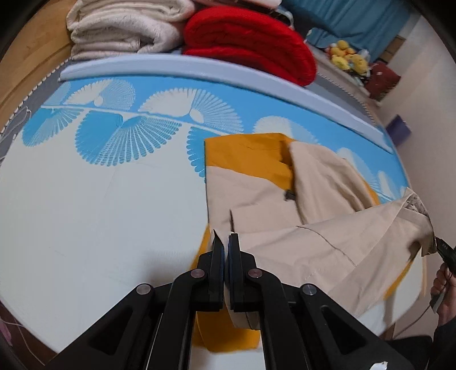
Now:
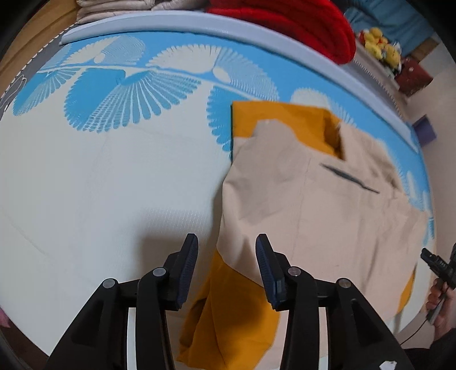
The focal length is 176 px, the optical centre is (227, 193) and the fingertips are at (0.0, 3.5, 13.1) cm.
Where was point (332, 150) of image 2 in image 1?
[287, 167]
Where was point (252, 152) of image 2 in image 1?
[221, 177]
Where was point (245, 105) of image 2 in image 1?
[214, 140]
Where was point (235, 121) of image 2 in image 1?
[207, 154]
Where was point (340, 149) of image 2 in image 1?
[292, 165]
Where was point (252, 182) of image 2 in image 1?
[225, 202]
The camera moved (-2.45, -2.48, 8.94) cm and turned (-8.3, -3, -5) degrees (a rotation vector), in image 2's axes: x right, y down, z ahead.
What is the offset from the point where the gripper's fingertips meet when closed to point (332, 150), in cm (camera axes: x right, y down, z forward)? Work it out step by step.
Match in image 1: (287, 167)
Lens distortion: too large to triangulate
Estimated depth ≈ 25.5 cm
Right of the camera ≈ 18.0 cm
Down from the camera ≈ -7.3 cm
Offset = (right, down, depth) - fingertips = (18.0, -7.3, 25.5) - (0.0, 3.5, 13.1) = (18.0, -10.8, 12.4) cm
Would closing now pinch that exact spot? no
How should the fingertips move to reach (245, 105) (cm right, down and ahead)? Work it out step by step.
Match in image 1: (214, 140)
Lens distortion: too large to triangulate
Estimated depth ≈ 24.2 cm
Right of the camera ≈ 2.7 cm
Down from the camera ≈ -13.4 cm
Offset = (right, down, depth) - fingertips = (2.7, -13.4, 24.2) - (0.0, 3.5, 13.1) = (2.7, -16.9, 11.1) cm
Would closing now pinch that exact spot? no
